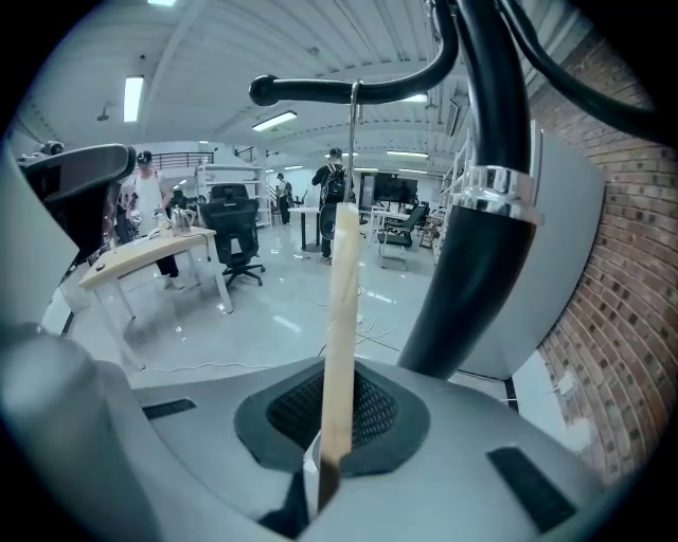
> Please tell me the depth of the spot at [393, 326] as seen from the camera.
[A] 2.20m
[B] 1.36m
B
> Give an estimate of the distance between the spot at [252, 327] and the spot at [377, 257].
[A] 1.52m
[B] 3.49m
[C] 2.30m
C
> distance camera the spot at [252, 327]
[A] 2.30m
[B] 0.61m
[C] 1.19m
C
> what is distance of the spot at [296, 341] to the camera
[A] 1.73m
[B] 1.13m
B
